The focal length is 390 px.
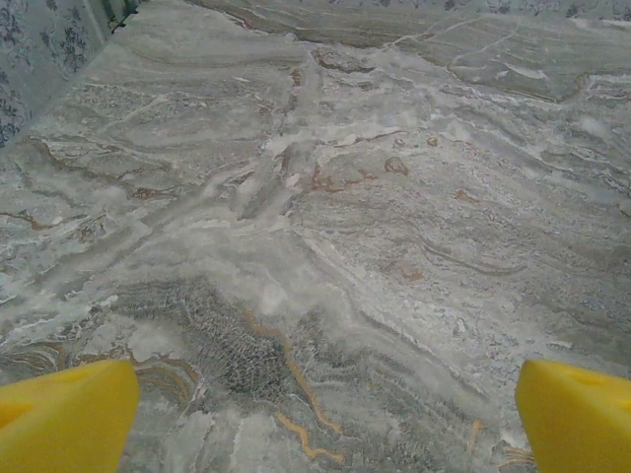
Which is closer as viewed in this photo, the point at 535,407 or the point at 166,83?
the point at 535,407

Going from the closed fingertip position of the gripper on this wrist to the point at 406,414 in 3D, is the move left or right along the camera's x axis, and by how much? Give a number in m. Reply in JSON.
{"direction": "right", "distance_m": 0.033}

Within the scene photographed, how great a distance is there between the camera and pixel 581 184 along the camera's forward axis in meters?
0.218

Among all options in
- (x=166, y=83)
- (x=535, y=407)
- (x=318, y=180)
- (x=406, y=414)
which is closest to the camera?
(x=535, y=407)

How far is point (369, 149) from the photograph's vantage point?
235 mm

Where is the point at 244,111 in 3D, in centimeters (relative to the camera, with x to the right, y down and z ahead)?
(-4.6, -8.4, 25.9)

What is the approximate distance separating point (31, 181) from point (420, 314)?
22.2cm

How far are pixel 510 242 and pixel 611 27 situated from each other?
0.294 metres

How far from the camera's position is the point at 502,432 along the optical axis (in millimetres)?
141

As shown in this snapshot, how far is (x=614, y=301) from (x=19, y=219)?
29.4cm

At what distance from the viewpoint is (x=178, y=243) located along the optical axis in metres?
0.191

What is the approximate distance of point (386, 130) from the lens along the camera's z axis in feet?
0.810

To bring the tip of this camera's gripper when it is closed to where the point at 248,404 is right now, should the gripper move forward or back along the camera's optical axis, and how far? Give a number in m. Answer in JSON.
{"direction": "forward", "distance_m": 0.053}

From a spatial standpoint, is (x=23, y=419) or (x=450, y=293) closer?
(x=23, y=419)

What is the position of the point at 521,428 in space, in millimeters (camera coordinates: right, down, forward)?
(77, 71, 142)

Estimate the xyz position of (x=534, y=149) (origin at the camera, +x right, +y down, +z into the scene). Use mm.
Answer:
(137, -54, 237)

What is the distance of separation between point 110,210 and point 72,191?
29 mm

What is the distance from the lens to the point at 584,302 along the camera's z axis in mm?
173

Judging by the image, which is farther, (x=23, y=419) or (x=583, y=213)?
(x=583, y=213)

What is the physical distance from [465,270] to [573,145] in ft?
0.427

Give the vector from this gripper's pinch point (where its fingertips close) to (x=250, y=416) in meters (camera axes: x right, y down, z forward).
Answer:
(-0.025, 0.033, 0.050)

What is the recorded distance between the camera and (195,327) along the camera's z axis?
0.165 m

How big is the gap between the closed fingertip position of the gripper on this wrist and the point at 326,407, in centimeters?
6.1

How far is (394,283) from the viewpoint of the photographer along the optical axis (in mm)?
178

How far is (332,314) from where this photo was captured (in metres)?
0.169

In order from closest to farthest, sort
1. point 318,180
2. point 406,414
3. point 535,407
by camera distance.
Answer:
point 535,407 < point 406,414 < point 318,180

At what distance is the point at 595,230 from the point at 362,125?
0.470 ft
